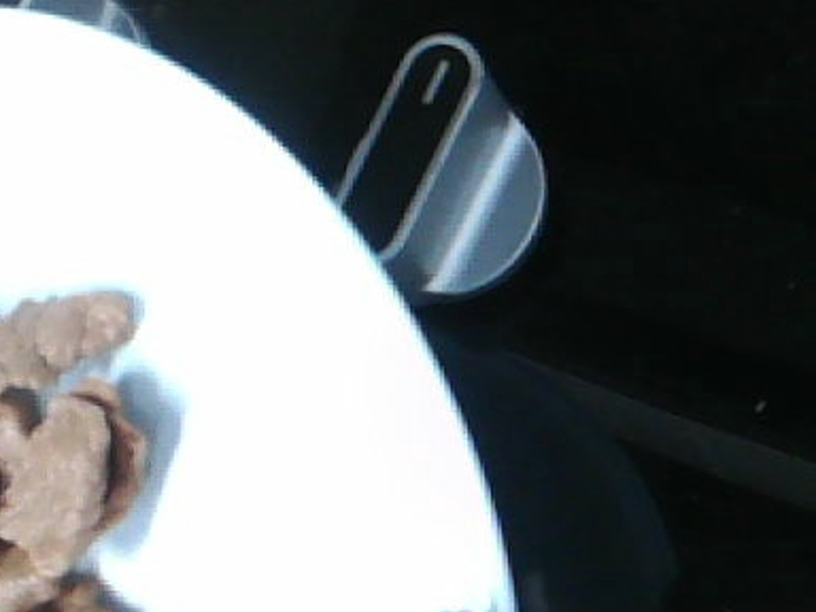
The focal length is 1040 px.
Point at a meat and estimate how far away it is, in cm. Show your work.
Location: (37, 343)
Edges: (23, 305), (51, 383)
Size in pixels = sqrt((51 - 23)^2 + (383 - 305)^2) = 83 px
Physical size: about 1.2 cm
Distance from the camera = focal length * physical size / size in pixels = 1040 * 1.2 / 83 = 15.0 cm
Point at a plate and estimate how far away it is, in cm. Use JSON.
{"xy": [37, 156], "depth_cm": 14.3}
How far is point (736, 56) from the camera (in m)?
0.215
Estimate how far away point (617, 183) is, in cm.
21.7
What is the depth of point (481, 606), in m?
0.116
